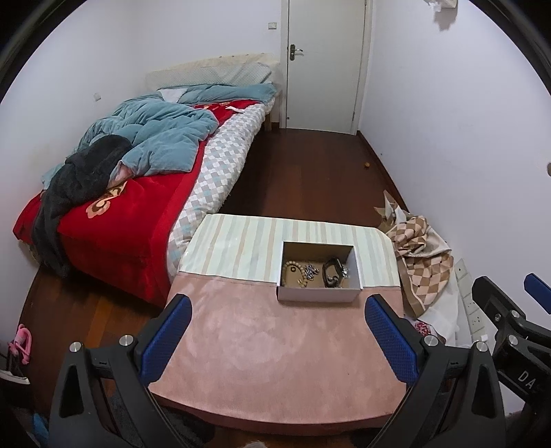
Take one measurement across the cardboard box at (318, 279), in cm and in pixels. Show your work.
Real span ~ 14.0 cm
Endpoints: (318, 302), (320, 243)
Span in the image = sqrt((320 - 318)**2 + (302 - 243)**2) = 59 px
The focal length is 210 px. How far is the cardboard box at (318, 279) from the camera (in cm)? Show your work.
Depth = focal length * real span / span in the image = 210 * 14.0 / 59 = 49.8 cm
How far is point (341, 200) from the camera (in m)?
1.442
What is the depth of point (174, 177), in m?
0.714
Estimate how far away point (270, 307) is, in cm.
46.0
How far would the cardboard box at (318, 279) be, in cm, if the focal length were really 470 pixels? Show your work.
Depth = focal length * real span / span in the image = 470 * 14.0 / 59 = 111.5 cm
